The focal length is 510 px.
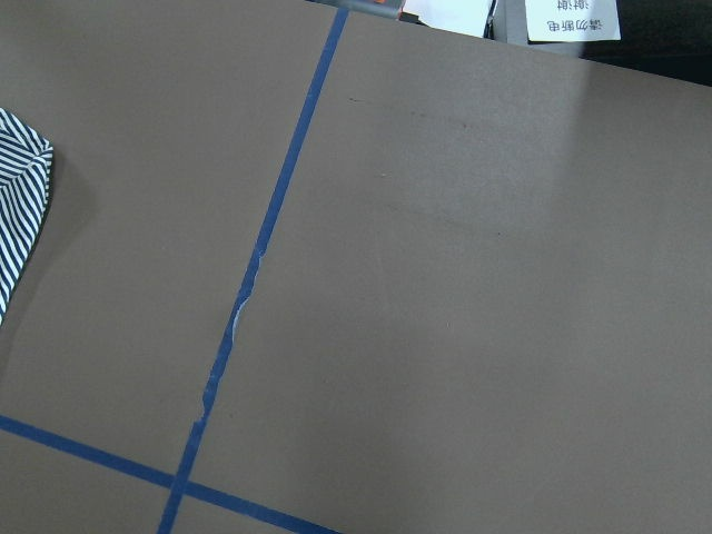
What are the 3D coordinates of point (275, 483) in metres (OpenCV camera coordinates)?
(-0.059, 0.157, 0.370)

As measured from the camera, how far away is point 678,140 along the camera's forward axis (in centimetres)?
39.9

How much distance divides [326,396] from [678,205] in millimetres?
302

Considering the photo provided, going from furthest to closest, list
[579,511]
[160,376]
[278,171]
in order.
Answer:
[278,171] > [160,376] > [579,511]

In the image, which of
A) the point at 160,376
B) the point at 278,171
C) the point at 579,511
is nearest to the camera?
the point at 579,511

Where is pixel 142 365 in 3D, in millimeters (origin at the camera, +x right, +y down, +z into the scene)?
(-164, 77, 393)

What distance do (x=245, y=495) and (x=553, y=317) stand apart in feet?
0.85

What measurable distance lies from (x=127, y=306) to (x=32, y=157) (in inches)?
6.15

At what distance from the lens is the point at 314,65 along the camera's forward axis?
1.417 ft

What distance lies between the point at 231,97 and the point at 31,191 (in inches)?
7.06

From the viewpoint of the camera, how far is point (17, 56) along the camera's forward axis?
45.5 centimetres

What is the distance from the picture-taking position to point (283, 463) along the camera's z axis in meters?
0.37

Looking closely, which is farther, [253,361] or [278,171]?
[278,171]

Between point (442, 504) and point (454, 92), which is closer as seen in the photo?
point (442, 504)

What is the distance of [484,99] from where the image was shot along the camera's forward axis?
416mm

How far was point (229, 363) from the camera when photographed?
389 millimetres

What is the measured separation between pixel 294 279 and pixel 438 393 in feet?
0.45

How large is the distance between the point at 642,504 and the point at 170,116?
1.518ft

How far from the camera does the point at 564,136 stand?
40.6 centimetres

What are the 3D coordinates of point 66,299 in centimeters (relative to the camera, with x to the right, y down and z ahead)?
(-23.1, 2.7, 40.8)

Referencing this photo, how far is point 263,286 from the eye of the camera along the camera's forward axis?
39.8cm

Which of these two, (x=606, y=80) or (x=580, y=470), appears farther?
(x=606, y=80)

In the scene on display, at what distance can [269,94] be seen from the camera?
1.410ft
